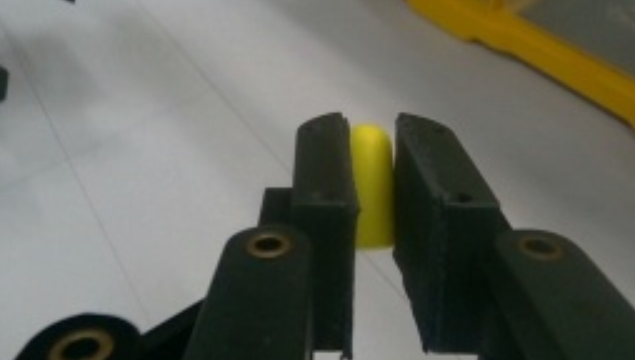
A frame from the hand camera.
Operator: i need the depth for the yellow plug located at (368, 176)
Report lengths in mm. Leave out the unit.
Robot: 100
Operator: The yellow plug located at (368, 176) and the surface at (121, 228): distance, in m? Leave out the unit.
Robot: 0.199
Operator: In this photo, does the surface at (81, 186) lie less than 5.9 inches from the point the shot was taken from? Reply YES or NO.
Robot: NO
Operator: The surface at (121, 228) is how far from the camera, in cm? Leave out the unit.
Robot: 26.8
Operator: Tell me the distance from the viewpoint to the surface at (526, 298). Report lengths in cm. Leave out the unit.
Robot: 6.2
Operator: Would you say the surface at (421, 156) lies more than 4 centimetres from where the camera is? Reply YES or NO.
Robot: YES
